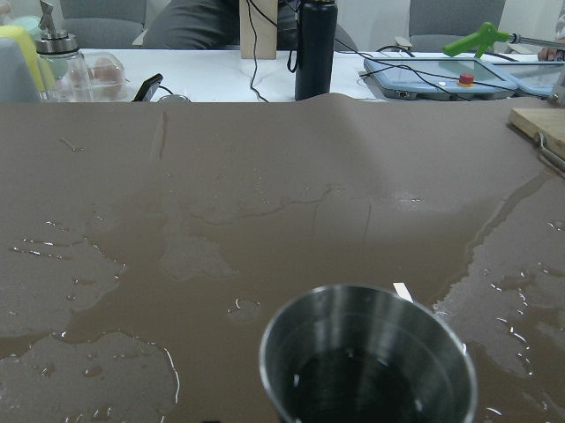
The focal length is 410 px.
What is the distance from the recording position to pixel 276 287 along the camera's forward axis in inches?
10.56

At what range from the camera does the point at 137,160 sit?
1.313ft

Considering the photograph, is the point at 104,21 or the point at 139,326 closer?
the point at 139,326

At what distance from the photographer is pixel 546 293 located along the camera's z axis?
0.273 m

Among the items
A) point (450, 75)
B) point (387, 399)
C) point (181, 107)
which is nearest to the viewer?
point (387, 399)

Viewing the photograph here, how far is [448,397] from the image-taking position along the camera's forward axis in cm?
10.9

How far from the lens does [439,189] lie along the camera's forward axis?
1.241 ft

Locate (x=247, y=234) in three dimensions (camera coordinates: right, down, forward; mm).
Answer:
(-27, 16, 313)

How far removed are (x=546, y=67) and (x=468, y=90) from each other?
35.9 centimetres

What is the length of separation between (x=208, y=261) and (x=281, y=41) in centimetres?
117.1

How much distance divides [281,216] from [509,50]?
49.41 inches

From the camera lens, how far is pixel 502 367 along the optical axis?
0.741ft

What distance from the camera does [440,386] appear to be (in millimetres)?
112

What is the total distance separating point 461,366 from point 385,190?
0.281 meters

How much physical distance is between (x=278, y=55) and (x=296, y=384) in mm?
1112

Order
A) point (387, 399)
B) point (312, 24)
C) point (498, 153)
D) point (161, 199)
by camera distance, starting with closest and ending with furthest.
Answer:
point (387, 399) < point (161, 199) < point (498, 153) < point (312, 24)

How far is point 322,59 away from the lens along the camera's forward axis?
77.7 cm

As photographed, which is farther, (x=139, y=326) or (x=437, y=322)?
(x=139, y=326)

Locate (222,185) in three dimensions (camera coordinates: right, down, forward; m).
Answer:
(-0.054, -0.026, 0.370)

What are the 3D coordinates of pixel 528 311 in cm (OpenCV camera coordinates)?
(15.6, 6.2, 26.0)

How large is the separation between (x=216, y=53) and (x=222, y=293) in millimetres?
990

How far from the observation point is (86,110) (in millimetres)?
497

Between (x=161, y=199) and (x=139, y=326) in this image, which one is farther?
(x=161, y=199)
